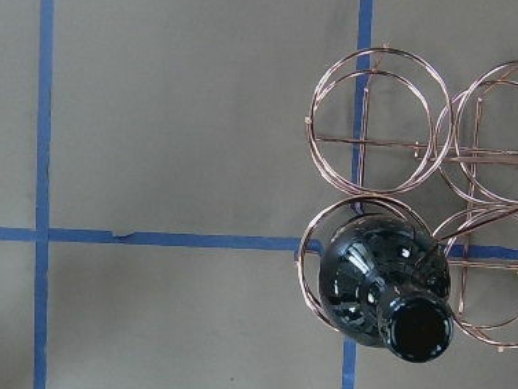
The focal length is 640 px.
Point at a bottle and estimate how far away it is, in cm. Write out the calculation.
Position in the image: (384, 275)
Opposite edges: (319, 287), (448, 287)
Span in pixels = 448 − 319 = 129 px
True span ≈ 6.8 cm
Distance = focal length × true span ÷ span in pixels = 640 × 6.8 ÷ 129 = 33.7 cm
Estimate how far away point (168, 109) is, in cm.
49.0
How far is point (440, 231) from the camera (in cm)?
49.7
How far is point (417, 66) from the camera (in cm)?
48.9
